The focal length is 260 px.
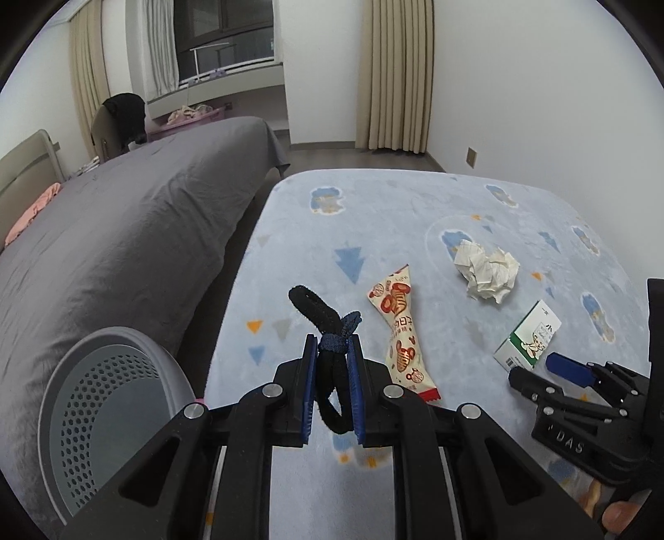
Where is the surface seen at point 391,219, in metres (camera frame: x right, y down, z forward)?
(0.080, -0.079, 0.333)

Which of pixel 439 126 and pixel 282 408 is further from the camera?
pixel 439 126

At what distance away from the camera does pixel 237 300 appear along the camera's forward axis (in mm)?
243

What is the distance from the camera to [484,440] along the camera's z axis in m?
0.05

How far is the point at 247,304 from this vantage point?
239 millimetres

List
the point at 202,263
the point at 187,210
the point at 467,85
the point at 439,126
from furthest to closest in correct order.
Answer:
the point at 439,126 > the point at 467,85 > the point at 202,263 > the point at 187,210

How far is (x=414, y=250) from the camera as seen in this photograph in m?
0.29

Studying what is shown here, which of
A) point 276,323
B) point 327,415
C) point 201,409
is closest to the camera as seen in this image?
point 201,409

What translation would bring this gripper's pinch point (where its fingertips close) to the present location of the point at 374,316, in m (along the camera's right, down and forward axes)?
(0.038, 0.000, 0.097)

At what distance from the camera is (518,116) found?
621 millimetres

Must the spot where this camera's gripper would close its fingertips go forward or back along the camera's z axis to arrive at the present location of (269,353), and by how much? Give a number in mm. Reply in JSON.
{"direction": "forward", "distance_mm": 72}

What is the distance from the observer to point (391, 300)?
0.664 feet

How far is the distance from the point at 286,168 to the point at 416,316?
3.453ft

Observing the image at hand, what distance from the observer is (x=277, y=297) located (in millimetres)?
245

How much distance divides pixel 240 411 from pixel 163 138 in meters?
1.35

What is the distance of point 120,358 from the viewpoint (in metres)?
0.21

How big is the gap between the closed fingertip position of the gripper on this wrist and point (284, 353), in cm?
8.7

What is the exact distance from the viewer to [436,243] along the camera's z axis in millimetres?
298

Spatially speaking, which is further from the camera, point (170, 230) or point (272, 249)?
point (170, 230)

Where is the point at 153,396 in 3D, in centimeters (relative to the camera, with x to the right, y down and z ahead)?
(-24.8, 16.3, 25.9)

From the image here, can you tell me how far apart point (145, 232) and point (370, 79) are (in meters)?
1.68

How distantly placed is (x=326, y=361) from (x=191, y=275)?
0.52 metres

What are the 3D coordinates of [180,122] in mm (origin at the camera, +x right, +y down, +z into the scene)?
(-1274, -1305, 1557)

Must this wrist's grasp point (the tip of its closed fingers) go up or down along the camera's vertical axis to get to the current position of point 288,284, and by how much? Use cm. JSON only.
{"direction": "up", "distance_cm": 2.8}

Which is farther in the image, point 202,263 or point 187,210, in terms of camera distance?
point 202,263

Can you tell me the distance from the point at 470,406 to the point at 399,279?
0.15 m

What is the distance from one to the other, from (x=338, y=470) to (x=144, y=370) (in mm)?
250
